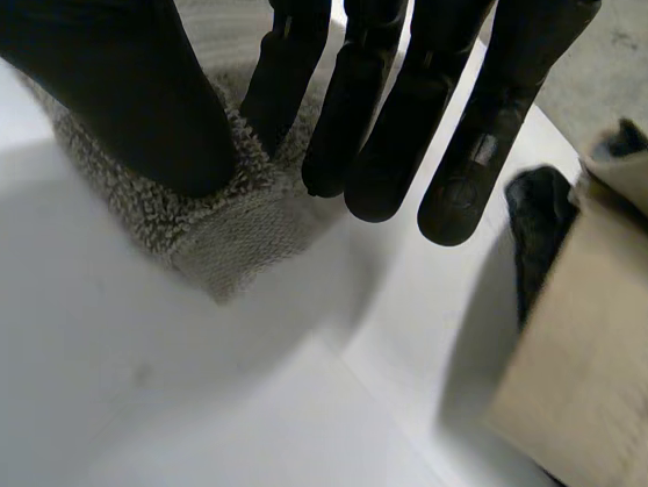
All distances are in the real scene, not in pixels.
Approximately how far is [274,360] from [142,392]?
38mm

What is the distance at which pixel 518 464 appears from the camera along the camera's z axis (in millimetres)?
172

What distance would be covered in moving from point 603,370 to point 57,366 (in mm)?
131

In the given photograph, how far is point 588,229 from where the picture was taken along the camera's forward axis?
151 millimetres

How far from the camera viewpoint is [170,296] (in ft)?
0.39

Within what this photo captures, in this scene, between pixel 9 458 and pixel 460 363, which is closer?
pixel 9 458

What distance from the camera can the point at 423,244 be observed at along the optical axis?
0.691 feet

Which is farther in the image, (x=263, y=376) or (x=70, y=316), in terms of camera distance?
(x=263, y=376)

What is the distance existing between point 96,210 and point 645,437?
0.15 meters

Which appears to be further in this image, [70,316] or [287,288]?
[287,288]

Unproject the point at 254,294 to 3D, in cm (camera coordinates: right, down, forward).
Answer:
(-2.1, 1.5, 13.6)

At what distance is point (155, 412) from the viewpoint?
101mm

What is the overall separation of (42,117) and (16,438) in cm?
8.2

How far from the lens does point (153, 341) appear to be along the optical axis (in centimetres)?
10.9

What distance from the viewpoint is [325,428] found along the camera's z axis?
0.13 metres

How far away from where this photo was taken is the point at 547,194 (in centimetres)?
28.8

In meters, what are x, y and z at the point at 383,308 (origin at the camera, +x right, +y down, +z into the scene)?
(0.022, 0.024, 0.170)

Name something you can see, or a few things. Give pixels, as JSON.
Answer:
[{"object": "towel", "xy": [221, 219]}]
